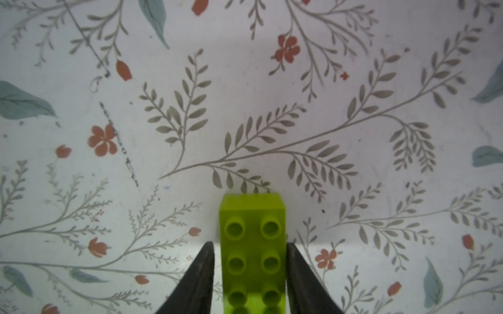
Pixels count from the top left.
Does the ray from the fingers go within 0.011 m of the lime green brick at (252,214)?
No.
